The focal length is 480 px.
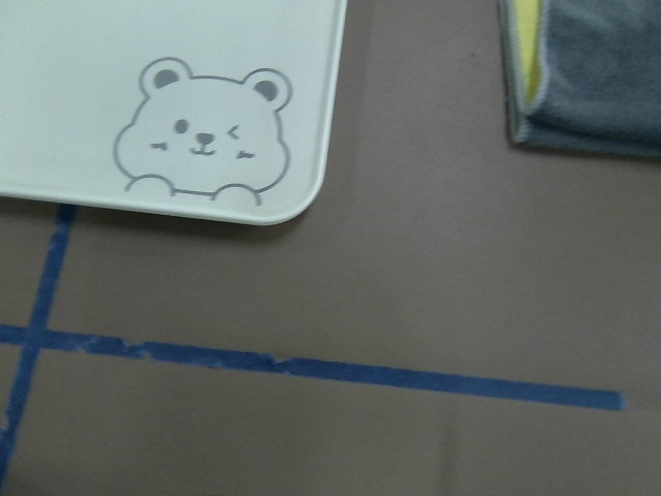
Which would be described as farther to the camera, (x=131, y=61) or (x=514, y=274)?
(x=131, y=61)

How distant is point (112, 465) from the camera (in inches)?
9.63

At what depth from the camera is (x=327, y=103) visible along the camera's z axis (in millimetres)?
294

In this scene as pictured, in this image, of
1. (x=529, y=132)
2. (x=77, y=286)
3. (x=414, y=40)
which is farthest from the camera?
(x=414, y=40)

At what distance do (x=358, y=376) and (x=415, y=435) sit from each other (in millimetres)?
42

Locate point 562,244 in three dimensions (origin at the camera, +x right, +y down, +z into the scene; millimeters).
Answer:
(138, -1, 285)

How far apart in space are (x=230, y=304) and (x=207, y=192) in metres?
0.068

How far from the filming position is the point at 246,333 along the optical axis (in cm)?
26.4

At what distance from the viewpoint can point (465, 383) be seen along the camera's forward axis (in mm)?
262

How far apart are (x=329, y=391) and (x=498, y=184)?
15.9 centimetres

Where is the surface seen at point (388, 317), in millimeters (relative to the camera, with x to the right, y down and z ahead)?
(32, 40, 269)

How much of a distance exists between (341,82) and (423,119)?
5.8 cm

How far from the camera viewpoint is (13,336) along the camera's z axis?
25.8 centimetres

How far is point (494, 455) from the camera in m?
0.254

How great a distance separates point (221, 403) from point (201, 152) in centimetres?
14.6

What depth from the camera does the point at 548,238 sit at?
0.286m

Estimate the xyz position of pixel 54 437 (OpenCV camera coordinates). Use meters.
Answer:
(-0.144, 0.099, 0.246)

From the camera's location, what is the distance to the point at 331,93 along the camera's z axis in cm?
29.5

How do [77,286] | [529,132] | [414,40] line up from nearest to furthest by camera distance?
[77,286] → [529,132] → [414,40]

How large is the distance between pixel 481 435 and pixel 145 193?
0.232 meters

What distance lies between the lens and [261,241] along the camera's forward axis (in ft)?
0.912

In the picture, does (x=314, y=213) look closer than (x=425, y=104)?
Yes

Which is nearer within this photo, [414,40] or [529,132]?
[529,132]
